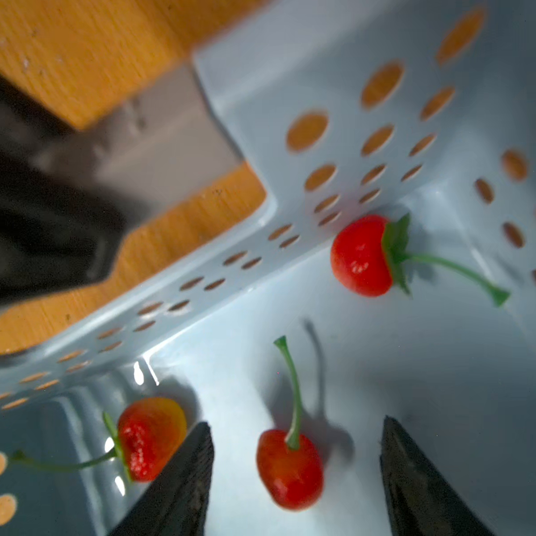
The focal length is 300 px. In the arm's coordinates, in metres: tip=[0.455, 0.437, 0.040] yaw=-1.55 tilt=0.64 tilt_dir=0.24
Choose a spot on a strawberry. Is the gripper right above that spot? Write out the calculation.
Strawberry: at (368, 248)
Spot straight below the gripper: (293, 420)
Error right in the picture ≈ 0.027 m
Error up in the picture ≈ 0.057 m
Picture right, in the arm's axes = (cos(yaw), sin(yaw)) = (cos(-1.55), sin(-1.55)) = (0.021, -1.000)
Picture up, in the arm's axes = (-sin(yaw), cos(yaw)) = (1.000, 0.021)
Move = error right × picture right + error up × picture up = 0.027 × (0.021, -1.000) + 0.057 × (1.000, 0.021) = (0.058, -0.026) m
Goal = tip + move = (0.455, 0.437) + (0.058, -0.026) = (0.513, 0.411) m
Length of the move = √(0.058² + (-0.026)²) = 0.064 m
Lined up (within 0.02 m)? 0.064 ≥ 0.02, so no
